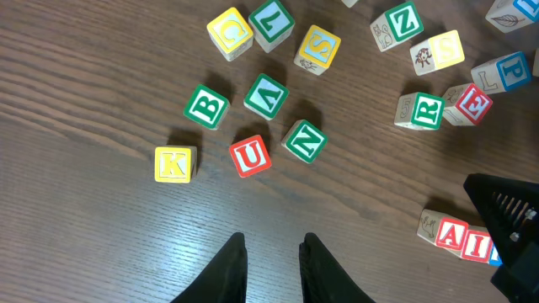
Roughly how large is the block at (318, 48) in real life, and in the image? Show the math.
Actual size ≈ 3.7 cm
Edge pixels: (307, 70), (327, 32)
Size in pixels = √((327 − 307)² + (70 − 32)²) = 43 px
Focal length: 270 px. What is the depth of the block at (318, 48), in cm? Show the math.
Depth = focal length × actual size / size in pixels = 270 × 3.7 / 43 = 23.2 cm
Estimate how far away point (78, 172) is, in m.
0.256
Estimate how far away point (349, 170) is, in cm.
28.1
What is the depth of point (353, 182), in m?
0.282
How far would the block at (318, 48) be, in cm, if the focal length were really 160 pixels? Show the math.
Depth = focal length × actual size / size in pixels = 160 × 3.7 / 43 = 13.8 cm
